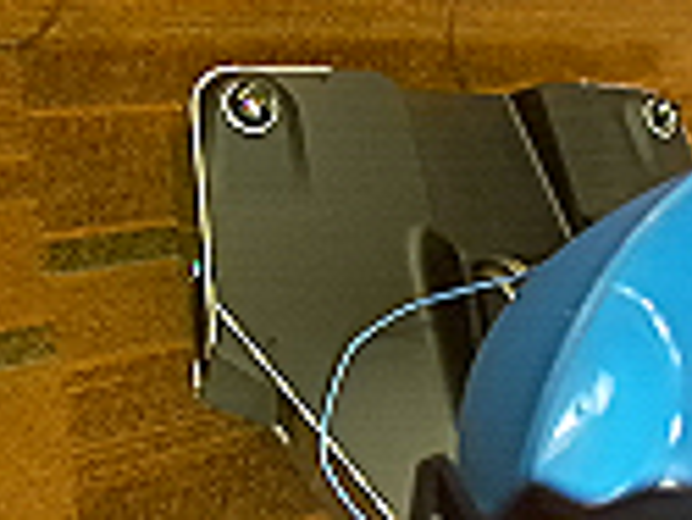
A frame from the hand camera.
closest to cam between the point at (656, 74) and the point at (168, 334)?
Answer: the point at (168, 334)
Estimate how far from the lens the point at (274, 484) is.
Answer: 69.6 centimetres
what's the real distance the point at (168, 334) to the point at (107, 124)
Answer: 32.1 centimetres
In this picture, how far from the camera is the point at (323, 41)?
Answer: 87.8 centimetres
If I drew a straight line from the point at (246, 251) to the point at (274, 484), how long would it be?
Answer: 40.5 centimetres
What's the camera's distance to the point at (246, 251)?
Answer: 44.3 centimetres
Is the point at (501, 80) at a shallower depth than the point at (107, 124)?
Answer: no
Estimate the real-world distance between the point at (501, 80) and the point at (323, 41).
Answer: 35.6 centimetres
